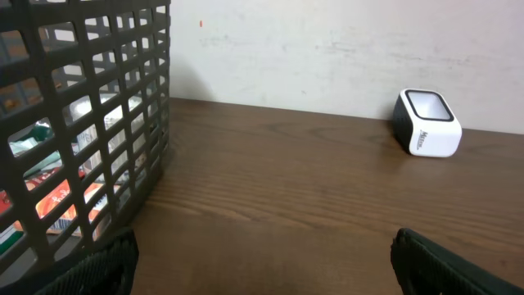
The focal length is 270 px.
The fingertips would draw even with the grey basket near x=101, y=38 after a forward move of 13 centimeters.
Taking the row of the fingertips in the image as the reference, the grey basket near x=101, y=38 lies above it.
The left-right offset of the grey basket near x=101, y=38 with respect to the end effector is 11 centimeters to the left.
